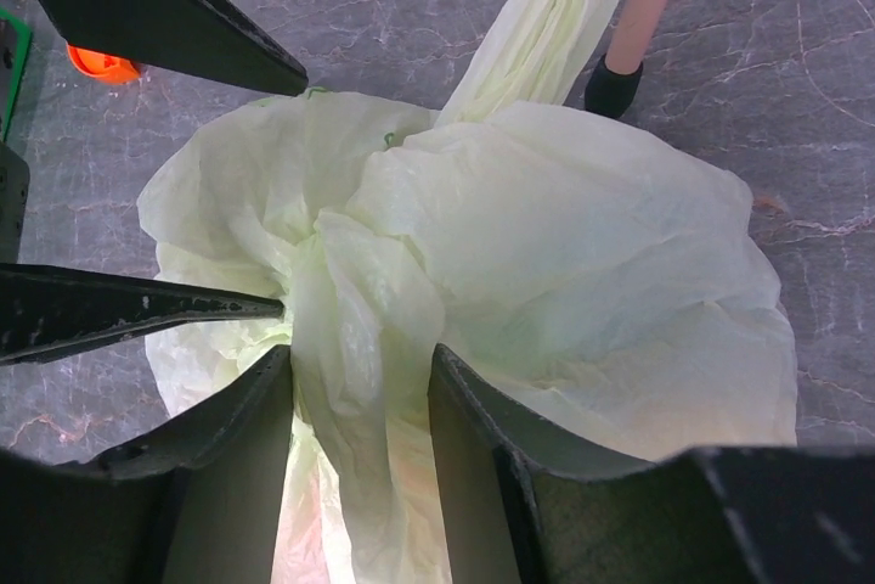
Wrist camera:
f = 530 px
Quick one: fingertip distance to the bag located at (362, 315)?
1.3 inches.
